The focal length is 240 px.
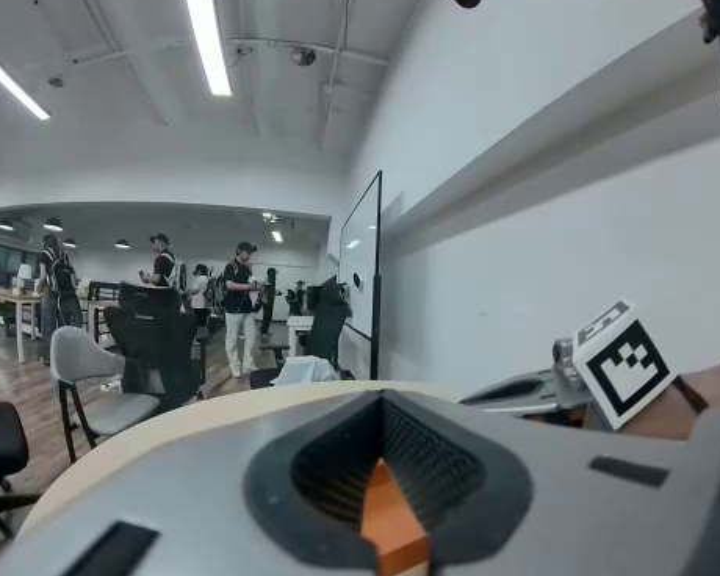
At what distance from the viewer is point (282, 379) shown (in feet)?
4.11

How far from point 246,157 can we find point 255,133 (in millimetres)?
397

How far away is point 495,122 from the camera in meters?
0.54

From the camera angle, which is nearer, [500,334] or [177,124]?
[500,334]

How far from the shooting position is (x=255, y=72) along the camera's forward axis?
178.9 centimetres

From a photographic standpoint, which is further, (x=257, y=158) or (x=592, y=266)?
(x=257, y=158)

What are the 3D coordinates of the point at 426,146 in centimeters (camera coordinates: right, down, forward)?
(30.3, -66.0, 96.3)

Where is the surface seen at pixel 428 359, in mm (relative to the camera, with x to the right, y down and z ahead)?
(351, 375, 1175)

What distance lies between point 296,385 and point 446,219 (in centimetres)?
96.8

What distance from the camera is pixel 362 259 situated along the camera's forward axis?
4.606 feet

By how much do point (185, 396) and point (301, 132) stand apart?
329.7 centimetres

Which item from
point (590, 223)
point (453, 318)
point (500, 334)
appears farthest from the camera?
point (453, 318)

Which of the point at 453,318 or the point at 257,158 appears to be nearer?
the point at 453,318

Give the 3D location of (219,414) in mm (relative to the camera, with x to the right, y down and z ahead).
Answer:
(-331, 297, 482)

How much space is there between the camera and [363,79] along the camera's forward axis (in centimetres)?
179.3

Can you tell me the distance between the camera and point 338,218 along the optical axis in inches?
125.63

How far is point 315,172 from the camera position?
3091 mm

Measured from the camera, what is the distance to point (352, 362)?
106.16 inches

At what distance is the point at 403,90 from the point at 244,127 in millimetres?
2633

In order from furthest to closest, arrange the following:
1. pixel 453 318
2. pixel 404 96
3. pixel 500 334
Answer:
pixel 404 96 → pixel 453 318 → pixel 500 334

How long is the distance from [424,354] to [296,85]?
9.442 feet

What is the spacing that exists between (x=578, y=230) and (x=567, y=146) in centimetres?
25.5

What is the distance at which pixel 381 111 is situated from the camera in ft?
5.75
